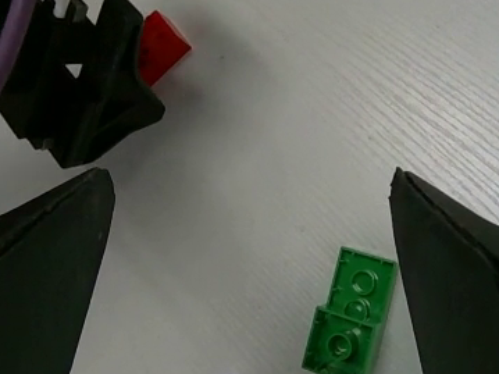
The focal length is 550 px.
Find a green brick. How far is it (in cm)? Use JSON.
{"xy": [344, 344], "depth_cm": 28.7}
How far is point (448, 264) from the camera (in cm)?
10.2
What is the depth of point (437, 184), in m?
0.305
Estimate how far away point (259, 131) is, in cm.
35.2
